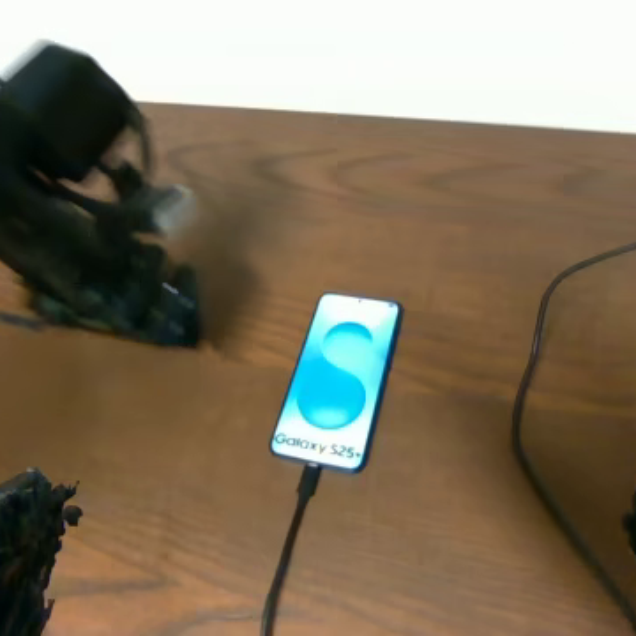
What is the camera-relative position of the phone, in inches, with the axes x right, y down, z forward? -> [0.1, 2.4, 18.2]
